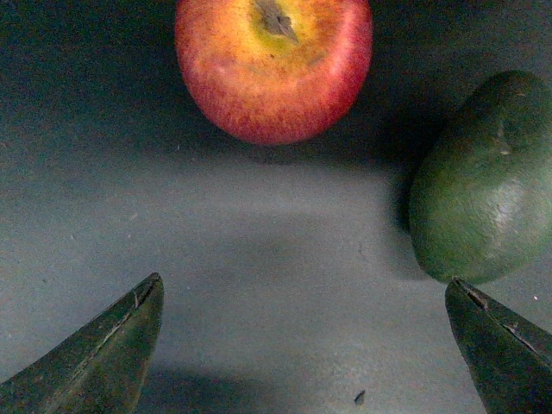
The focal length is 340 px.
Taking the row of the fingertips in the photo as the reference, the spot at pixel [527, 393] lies below it.
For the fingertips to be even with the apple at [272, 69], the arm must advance 4.5 centimetres.
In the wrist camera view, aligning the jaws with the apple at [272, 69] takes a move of 0.9 centimetres left and 5.4 centimetres up.
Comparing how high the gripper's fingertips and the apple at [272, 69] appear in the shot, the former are lower.
